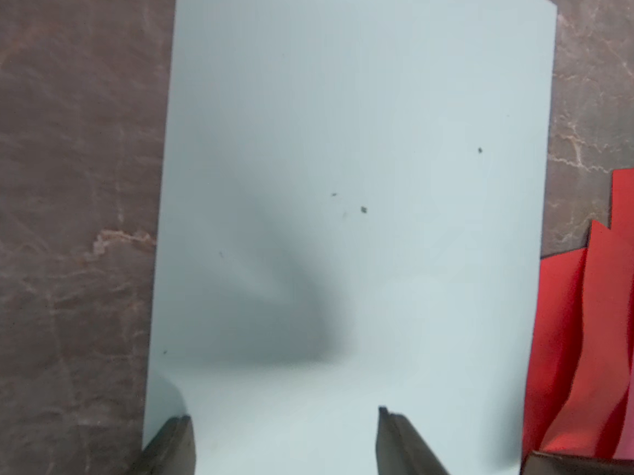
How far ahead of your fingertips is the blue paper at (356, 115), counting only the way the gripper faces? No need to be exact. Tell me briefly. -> 53 millimeters in the pointing direction.
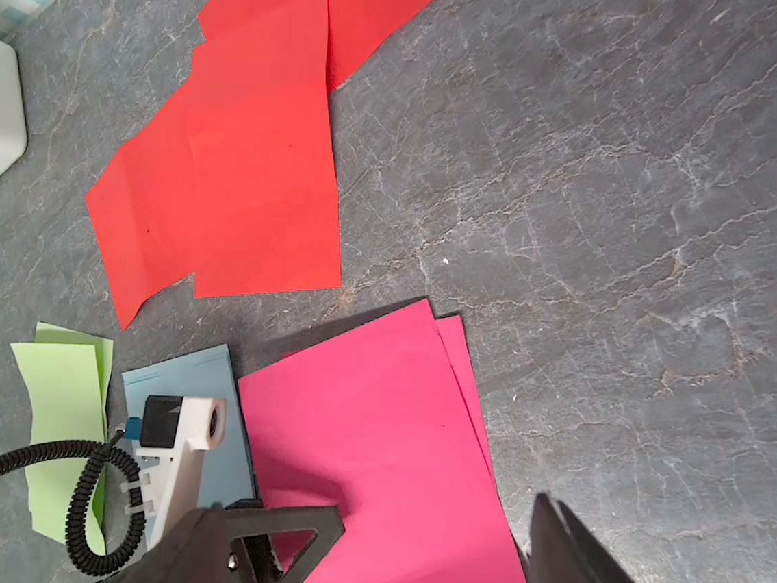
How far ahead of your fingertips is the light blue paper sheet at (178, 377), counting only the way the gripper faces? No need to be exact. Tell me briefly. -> 269 millimeters in the pointing direction.
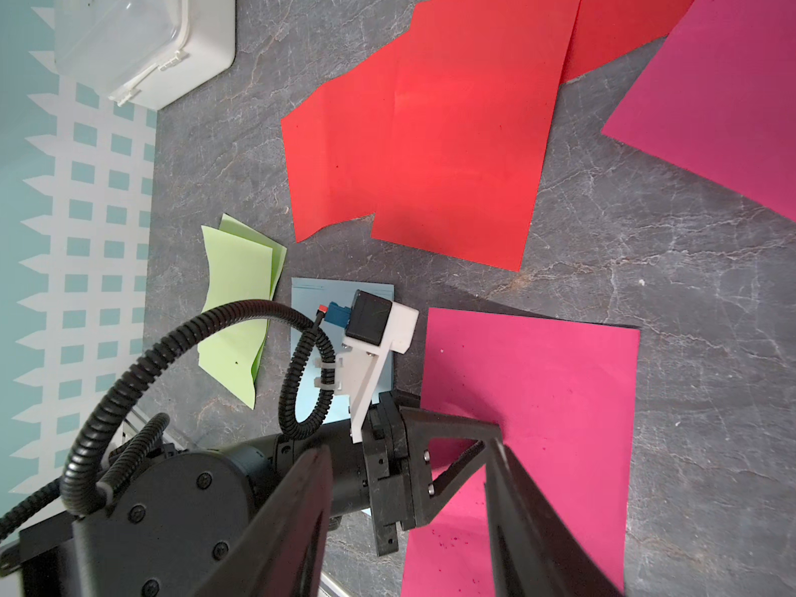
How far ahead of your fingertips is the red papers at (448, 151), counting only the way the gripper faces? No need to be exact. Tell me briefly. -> 254 millimeters in the pointing direction.
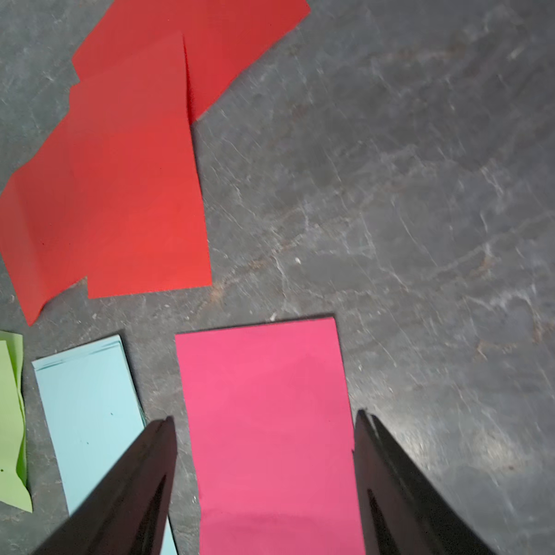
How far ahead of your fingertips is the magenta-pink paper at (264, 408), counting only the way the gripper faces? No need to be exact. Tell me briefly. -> 119 millimeters in the pointing direction.
